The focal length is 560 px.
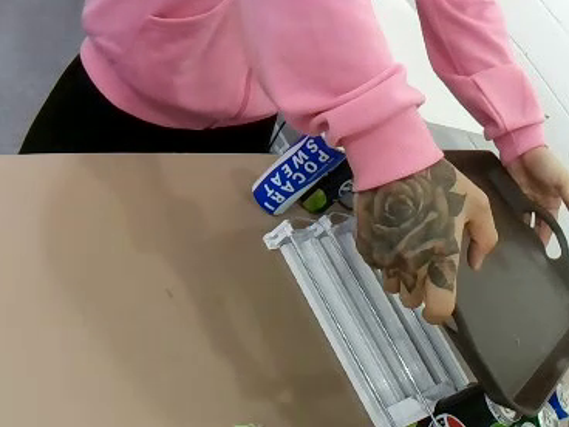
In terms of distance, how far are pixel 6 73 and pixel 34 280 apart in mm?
1499

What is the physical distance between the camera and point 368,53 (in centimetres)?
40.9

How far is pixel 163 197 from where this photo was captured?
58.8 cm

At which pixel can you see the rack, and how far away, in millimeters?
(350,330), 641 millimeters

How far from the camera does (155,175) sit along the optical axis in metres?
0.60

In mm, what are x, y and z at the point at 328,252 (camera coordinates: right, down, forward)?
(55, 49, 700)

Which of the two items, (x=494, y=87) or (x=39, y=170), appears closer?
(x=39, y=170)

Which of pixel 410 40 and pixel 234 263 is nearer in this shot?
pixel 234 263

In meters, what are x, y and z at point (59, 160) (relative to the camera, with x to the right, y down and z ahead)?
(-0.224, -0.056, 0.529)

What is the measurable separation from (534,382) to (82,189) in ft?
1.66

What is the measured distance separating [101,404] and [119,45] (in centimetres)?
40.5

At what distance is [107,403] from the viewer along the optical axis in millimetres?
421

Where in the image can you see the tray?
(521, 285)

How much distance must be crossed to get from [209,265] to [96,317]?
0.485 feet

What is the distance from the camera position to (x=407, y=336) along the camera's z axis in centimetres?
70.5

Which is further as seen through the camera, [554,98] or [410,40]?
[554,98]

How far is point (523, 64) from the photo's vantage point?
1931 millimetres

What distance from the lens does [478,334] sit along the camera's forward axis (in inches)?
20.17

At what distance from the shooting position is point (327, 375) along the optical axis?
23.16 inches
